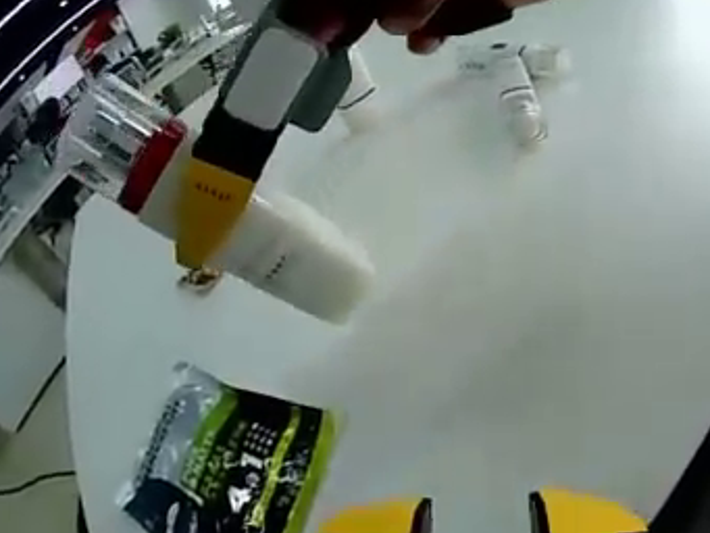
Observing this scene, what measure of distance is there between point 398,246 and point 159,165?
0.544ft

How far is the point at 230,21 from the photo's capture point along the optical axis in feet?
12.007

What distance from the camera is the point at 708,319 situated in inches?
5.95

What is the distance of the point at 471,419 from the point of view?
0.181 meters

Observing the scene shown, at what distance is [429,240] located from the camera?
27.2 cm

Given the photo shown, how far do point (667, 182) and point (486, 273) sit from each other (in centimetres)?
13.0

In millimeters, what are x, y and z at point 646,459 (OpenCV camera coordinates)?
(109, 76, 131)

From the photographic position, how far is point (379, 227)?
0.995 ft

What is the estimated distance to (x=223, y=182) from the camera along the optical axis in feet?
0.479

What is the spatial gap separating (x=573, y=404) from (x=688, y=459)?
5.6cm

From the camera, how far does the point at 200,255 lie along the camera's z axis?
16.1cm

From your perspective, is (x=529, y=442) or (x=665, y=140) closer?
(x=529, y=442)

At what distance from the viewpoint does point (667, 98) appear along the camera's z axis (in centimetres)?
26.7

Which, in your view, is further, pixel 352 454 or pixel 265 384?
pixel 265 384

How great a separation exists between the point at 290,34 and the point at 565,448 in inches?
7.08

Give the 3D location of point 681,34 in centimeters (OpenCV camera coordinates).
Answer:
(33.2, -26.9, 33.2)

